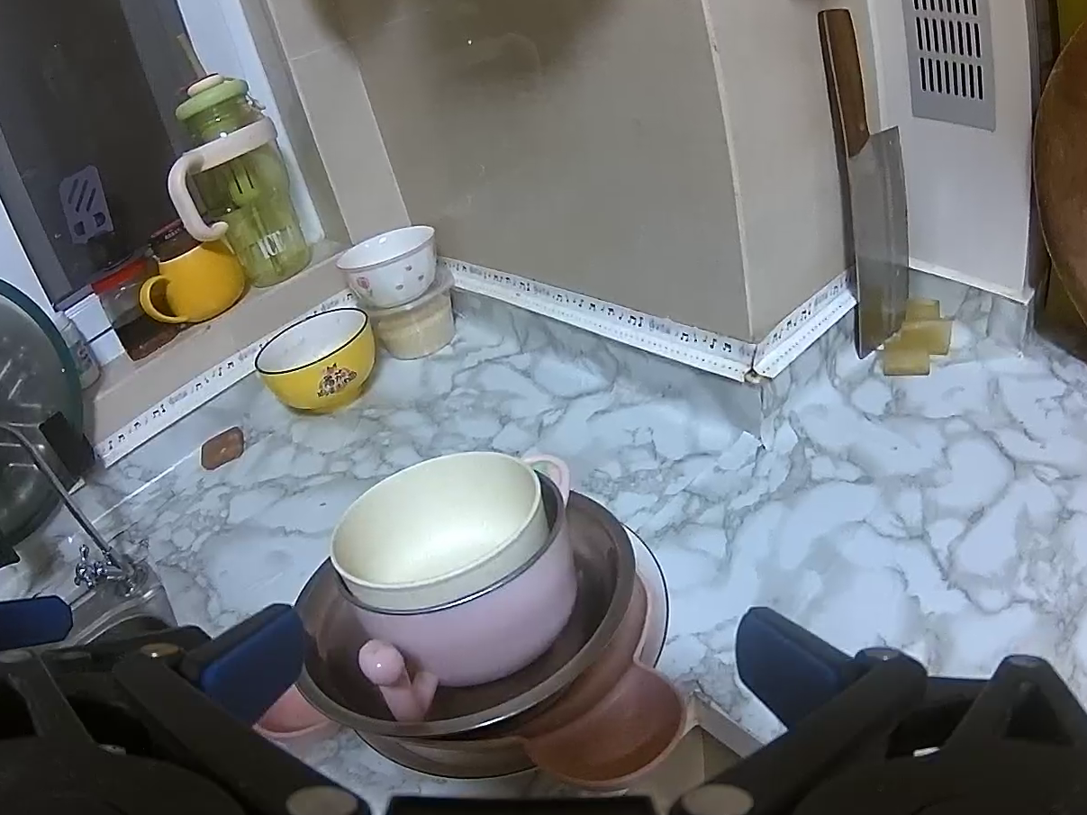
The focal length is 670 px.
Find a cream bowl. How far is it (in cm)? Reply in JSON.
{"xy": [439, 531], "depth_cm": 37.7}
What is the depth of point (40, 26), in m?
0.49
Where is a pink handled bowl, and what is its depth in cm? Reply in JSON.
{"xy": [484, 626], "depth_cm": 29.2}
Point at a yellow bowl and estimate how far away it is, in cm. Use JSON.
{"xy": [317, 371], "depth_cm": 62.7}
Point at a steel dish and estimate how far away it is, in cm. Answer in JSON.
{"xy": [610, 563], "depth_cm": 33.7}
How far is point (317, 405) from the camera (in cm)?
66.4
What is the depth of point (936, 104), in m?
0.43
